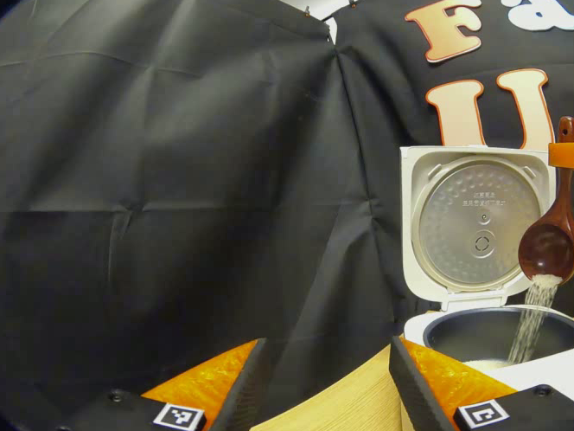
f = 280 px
Question: At which pixel can you see the rice, and how far away, in inches? Don't guess: give 'not visible' if it isn't shown.
Answer: <532, 318>, 9.8 in

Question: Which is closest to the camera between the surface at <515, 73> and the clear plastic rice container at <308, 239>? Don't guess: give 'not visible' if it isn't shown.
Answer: not visible

Question: How far is the surface at <448, 155> from me, looking through this camera?
Answer: around 12.6 in

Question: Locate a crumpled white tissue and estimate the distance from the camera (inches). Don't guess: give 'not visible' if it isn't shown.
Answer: not visible

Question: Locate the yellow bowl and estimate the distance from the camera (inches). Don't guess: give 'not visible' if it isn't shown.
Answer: not visible

